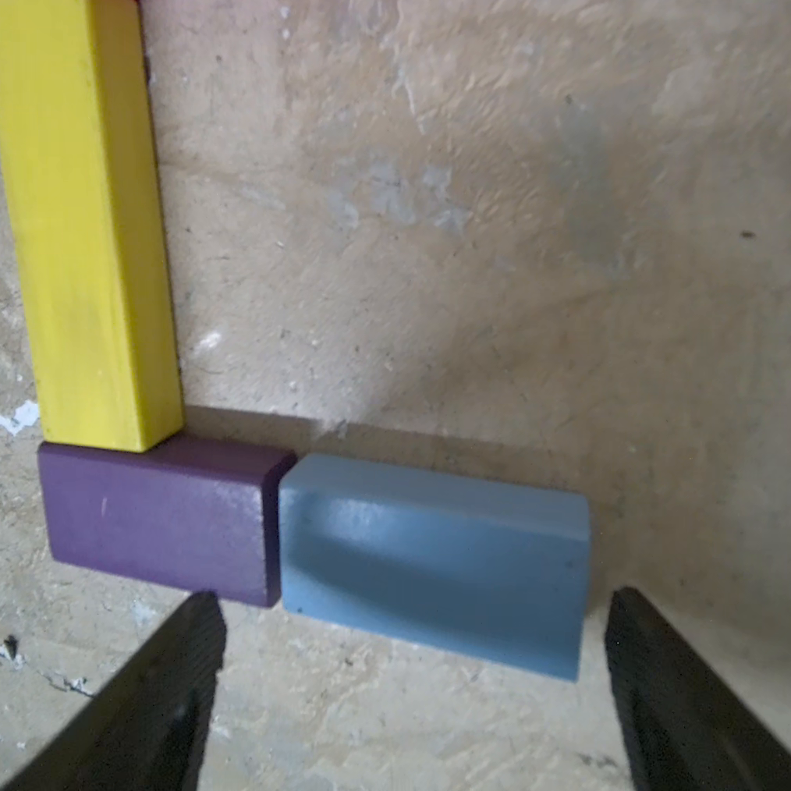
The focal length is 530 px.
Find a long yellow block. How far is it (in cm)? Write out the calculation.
Pixel: (62, 35)
Edge pixels: (13, 229), (160, 207)
Apparent size = sqrt((160 - 13)^2 + (229 - 207)^2) = 149 px
Physical size: about 3.1 cm
Distance from the camera = focal length * physical size / apparent size = 530 * 3.1 / 149 = 11.0 cm
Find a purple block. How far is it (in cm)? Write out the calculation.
Pixel: (165, 516)
Edge pixels: (151, 581), (170, 439)
Apparent size = sqrt((170 - 151)^2 + (581 - 439)^2) = 143 px
Physical size: about 3.1 cm
Distance from the camera = focal length * physical size / apparent size = 530 * 3.1 / 143 = 11.5 cm
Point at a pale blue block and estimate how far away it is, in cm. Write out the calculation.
Pixel: (430, 558)
Edge pixels: (280, 541), (587, 589)
Apparent size = sqrt((587 - 280)^2 + (589 - 541)^2) = 311 px
Physical size: about 6.0 cm
Distance from the camera = focal length * physical size / apparent size = 530 * 6.0 / 311 = 10.2 cm
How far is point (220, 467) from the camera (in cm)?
11.3
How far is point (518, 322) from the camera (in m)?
0.103
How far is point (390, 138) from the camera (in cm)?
10.3
